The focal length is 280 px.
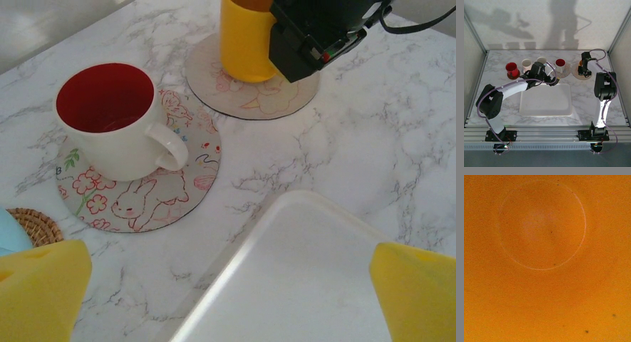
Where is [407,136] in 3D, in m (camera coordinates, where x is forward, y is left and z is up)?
(0.321, -0.209, 0.039)

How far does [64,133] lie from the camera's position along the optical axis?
0.31 metres

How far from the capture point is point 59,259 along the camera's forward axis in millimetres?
80

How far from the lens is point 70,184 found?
0.907 feet

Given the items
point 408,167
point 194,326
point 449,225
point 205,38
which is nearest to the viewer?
point 194,326

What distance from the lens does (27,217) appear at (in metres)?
0.26

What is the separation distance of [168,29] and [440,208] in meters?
0.41

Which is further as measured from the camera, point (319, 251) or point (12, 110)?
point (12, 110)

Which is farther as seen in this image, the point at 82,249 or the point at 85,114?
the point at 85,114

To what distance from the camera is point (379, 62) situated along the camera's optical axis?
0.39 m

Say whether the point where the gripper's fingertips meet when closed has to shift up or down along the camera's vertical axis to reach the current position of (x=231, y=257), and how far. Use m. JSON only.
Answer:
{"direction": "down", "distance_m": 0.046}

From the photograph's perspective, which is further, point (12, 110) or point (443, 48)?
point (443, 48)

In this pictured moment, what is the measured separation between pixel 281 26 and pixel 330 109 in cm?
12.2

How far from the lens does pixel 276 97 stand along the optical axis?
0.34 m

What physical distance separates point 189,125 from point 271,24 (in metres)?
0.14

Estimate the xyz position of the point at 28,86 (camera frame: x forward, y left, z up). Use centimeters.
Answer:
(34.5, 24.8, 10.4)

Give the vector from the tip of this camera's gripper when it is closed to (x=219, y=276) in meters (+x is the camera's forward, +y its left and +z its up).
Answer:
(0.133, 0.007, -0.057)

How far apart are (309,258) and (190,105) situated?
0.21 m

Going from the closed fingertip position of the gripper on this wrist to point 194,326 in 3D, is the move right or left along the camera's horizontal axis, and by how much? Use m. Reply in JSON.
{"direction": "left", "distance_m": 0.027}

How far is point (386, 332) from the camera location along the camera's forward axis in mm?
218

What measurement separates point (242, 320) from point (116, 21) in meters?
0.44

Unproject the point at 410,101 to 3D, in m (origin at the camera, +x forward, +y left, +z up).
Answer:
(0.350, -0.233, 0.086)

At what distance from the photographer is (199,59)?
1.233 feet

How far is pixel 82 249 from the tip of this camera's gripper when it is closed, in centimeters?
4.9

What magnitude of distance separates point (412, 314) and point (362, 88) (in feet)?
1.12

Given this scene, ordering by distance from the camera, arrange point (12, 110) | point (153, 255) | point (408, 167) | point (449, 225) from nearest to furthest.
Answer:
point (153, 255) → point (449, 225) → point (408, 167) → point (12, 110)

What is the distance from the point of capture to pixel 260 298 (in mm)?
227
